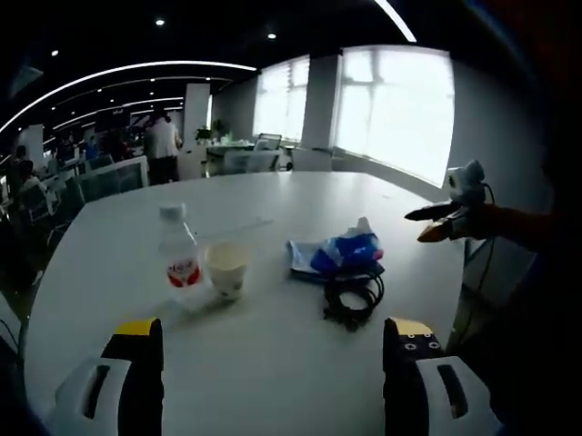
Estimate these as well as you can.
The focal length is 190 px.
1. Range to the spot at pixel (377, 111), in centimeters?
Approximately 196.5cm.
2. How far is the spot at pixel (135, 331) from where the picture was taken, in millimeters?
Approximately 70mm.
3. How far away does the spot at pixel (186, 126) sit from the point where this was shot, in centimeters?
Approximately 397.2cm.
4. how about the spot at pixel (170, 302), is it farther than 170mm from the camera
Yes.
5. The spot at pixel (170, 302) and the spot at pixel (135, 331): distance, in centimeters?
Approximately 25.8cm.
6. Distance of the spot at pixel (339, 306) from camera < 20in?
Yes.
